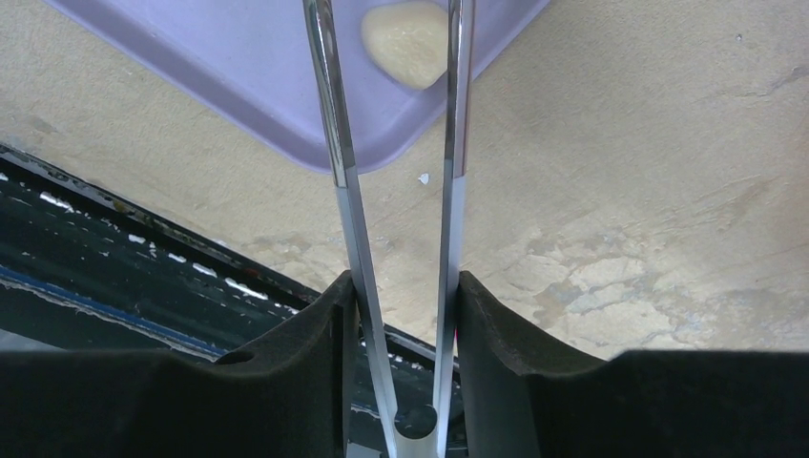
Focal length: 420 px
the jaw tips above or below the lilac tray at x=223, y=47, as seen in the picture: below
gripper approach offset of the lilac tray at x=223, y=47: 7 cm
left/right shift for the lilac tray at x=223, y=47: left: 7 cm
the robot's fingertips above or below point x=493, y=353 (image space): above
